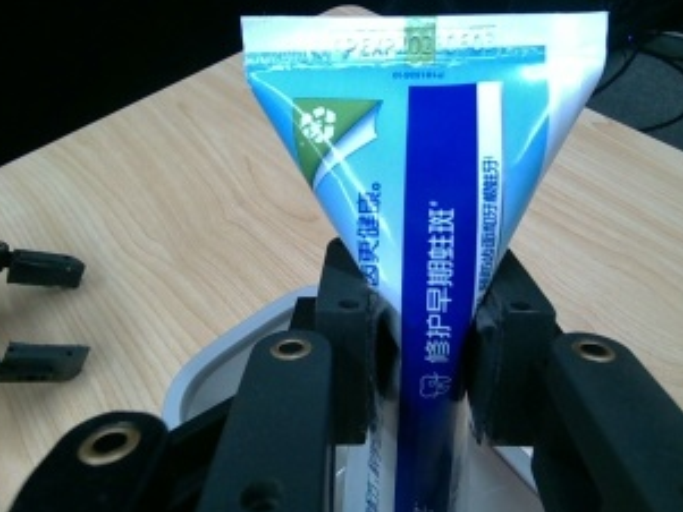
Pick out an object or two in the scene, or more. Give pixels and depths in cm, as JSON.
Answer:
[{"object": "blue-and-white toothpaste tube", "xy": [427, 168], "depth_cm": 7.6}]

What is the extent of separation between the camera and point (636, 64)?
1.456 metres

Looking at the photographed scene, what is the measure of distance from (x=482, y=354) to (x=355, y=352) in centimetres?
2.1

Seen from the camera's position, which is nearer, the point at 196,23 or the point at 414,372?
the point at 414,372

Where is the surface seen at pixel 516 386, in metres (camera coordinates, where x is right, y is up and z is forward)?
(0.027, -0.020, 0.073)

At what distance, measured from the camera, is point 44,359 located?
0.272 m

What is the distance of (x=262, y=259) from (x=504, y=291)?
26.5 centimetres

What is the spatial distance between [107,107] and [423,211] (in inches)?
30.88

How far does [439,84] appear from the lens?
0.073 meters

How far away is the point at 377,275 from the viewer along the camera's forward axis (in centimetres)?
8.1

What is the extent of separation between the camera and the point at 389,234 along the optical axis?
0.259 feet

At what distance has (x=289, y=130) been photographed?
0.259ft

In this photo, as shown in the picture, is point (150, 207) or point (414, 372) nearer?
point (414, 372)

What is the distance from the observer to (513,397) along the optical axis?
74 mm

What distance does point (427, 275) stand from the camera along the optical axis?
0.079 metres

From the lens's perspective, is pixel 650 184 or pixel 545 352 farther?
pixel 650 184

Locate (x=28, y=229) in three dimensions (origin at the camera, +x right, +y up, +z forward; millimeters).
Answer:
(-231, 19, 380)

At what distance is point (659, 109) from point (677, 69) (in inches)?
9.05
